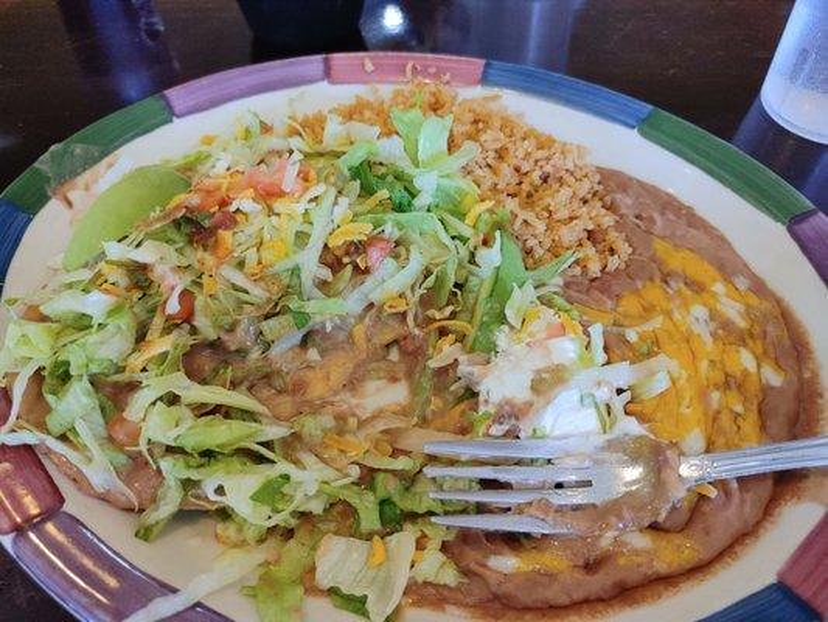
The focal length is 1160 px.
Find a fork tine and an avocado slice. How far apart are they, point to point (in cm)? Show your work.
Fork tine: at (514, 447), depth ≈ 33.2 cm
Avocado slice: at (121, 210), depth ≈ 38.3 cm
Difference across the image ≈ 14.5 cm
Depth difference = 38.3 - 33.2 = 5.1 cm
Total distance = √(difference across the image² + depth difference²) = √(14.5² + 5.1²) = 15.4 cm
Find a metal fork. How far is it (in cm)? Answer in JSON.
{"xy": [587, 473], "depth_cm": 32.9}
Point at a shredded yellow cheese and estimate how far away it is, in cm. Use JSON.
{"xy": [148, 352], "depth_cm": 34.6}
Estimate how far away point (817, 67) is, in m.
0.482
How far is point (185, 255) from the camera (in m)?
0.368
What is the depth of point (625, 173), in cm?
43.8
